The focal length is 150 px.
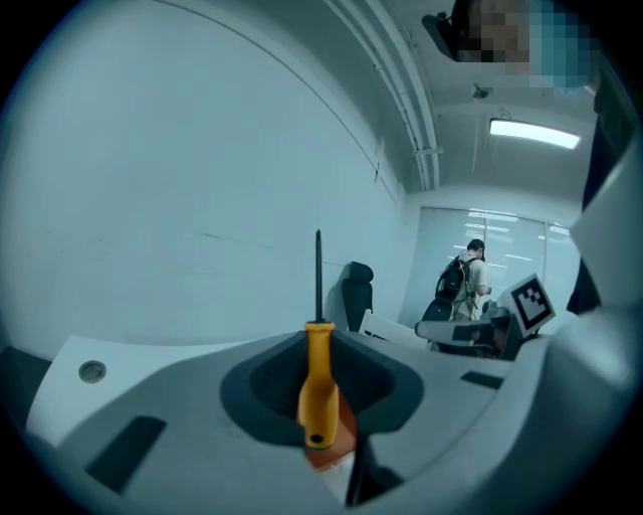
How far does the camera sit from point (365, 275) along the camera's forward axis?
1321 mm

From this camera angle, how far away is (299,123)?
27.69 inches

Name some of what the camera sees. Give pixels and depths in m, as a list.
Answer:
- screwdriver [317,392]: 0.094 m

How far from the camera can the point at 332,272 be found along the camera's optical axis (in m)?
1.12

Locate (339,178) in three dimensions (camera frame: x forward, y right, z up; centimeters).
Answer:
(102.1, 13.4, 57.3)

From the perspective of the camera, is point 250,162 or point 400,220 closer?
point 250,162

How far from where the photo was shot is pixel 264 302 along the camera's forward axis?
74.3 centimetres

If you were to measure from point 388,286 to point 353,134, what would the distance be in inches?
79.51

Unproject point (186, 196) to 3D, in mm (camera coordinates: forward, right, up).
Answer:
(426, -491, 224)

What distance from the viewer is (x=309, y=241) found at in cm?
91.5

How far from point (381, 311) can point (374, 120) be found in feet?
8.12

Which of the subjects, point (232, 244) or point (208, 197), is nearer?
point (208, 197)

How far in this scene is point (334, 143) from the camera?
928mm

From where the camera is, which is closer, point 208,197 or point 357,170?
point 208,197

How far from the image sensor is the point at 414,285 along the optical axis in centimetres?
220.4

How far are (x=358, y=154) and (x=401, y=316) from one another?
93.14 inches

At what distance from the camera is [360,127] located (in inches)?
44.69

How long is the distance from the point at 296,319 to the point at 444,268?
2347 mm
